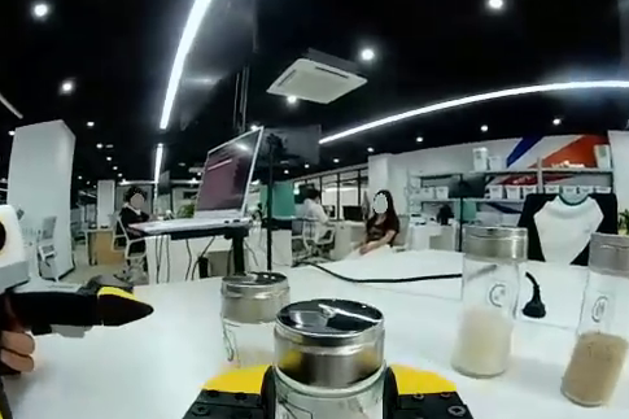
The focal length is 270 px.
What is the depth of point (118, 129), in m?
3.63
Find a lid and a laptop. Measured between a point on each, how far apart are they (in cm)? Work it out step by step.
Lid: pixel (327, 339), depth ~ 8.7 cm
Laptop: pixel (230, 164), depth ~ 69.9 cm
Offset in the image plane ~ 37.4 cm
Depth offset = 69.9 - 8.7 = 61.2 cm
Distance = sqrt(offset in the image plane**2 + depth offset**2) = sqrt(37.4**2 + 61.2**2) = 71.7 cm
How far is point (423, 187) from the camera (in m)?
5.23
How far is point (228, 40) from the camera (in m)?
0.52
